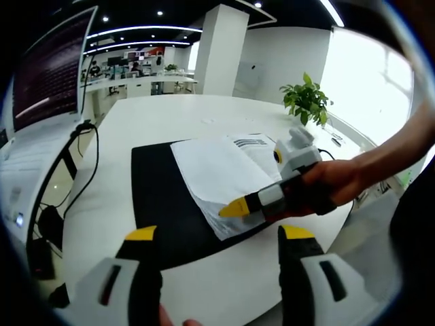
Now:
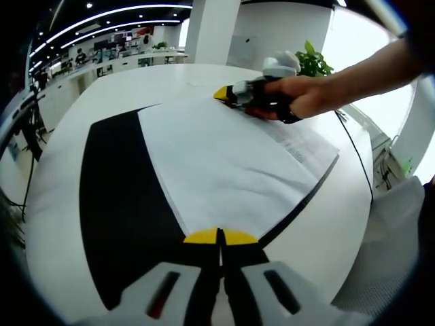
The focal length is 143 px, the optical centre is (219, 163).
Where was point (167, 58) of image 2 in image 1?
[177, 82]
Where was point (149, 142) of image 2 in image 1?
[180, 169]
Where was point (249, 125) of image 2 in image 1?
[248, 160]
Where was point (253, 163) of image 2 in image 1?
[248, 186]
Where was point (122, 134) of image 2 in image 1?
[159, 161]
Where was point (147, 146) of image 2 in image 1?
[179, 172]
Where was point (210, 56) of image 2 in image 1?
[218, 82]
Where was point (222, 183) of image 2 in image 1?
[228, 197]
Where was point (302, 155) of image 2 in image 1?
hidden
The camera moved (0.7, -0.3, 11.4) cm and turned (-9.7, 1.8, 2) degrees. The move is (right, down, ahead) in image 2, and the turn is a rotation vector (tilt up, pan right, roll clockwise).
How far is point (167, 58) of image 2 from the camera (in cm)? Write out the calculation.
Match in image 1: (177, 82)
Lens distortion: too large to triangulate
Estimated depth ~ 340.9 cm
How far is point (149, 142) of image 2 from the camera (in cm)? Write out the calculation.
Match in image 1: (180, 169)
Lens distortion: too large to triangulate
Estimated depth ~ 18.9 cm
